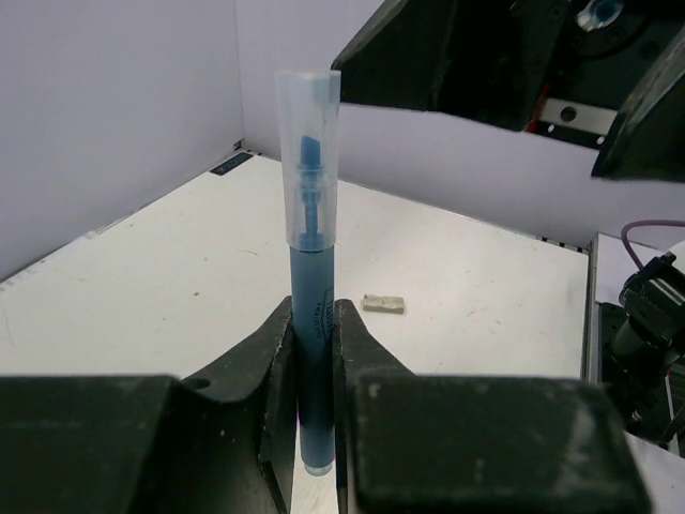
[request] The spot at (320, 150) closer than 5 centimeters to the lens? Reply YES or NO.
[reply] NO
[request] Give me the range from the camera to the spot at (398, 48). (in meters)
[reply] about 0.151 meters
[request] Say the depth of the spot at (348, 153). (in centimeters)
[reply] about 85.6 centimeters
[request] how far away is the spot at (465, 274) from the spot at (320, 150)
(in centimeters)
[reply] about 57.9 centimeters
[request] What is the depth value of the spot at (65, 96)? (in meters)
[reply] about 0.574 meters
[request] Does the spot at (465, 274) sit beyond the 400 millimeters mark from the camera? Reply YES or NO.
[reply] YES
